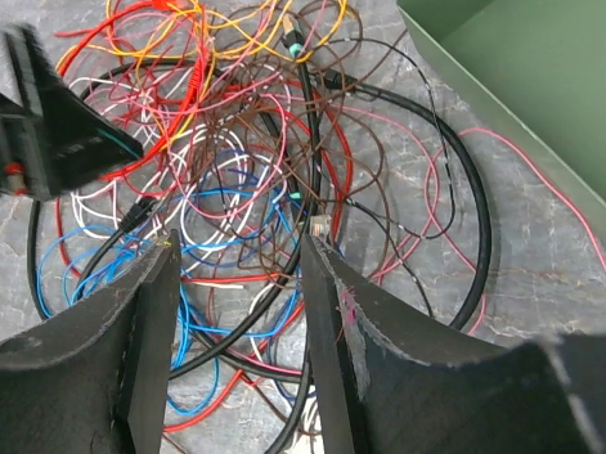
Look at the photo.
### Compute the lateral displacement of the smooth green tray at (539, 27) from the center of the fingertips. Use m.
0.178 m to the right

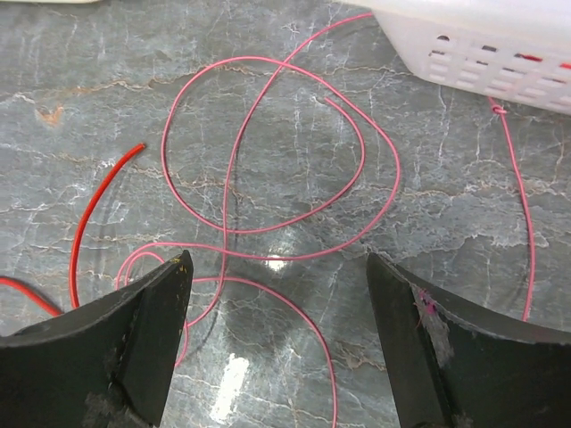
### Compute the lateral displacement of the white basket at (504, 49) from the center of the fingertips. Use m.
0.056 m to the right

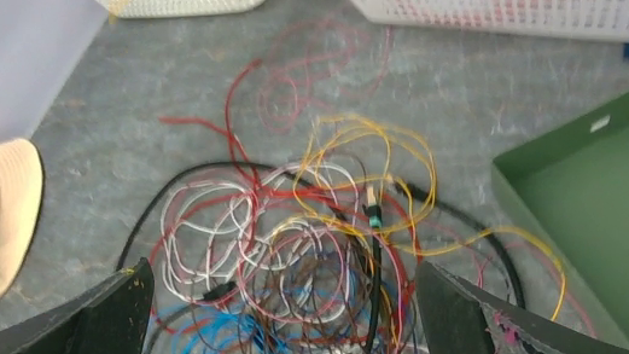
### Compute the lateral displacement of the smooth green tray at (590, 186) from the center of the fingertips. Use m.
0.251 m to the right

